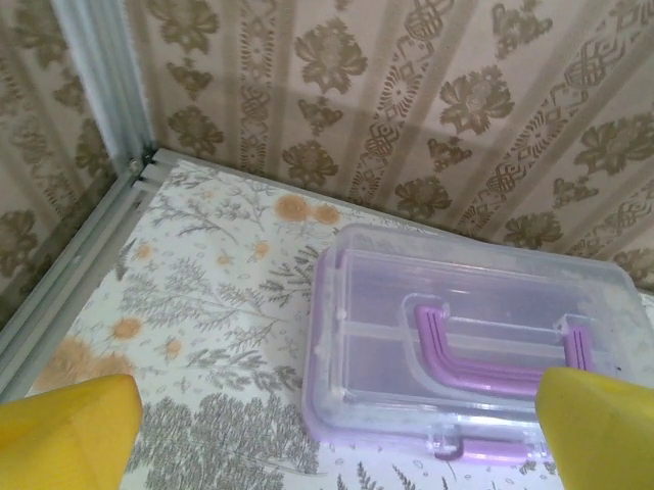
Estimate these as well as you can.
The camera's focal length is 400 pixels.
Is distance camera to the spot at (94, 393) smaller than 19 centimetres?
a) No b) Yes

b

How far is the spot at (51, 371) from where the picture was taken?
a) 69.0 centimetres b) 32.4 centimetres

b

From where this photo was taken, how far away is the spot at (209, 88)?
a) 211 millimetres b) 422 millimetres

b

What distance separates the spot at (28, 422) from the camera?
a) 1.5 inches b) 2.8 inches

b

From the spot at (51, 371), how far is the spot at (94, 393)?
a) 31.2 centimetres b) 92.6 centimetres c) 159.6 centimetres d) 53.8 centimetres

a

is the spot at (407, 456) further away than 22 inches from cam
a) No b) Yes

a

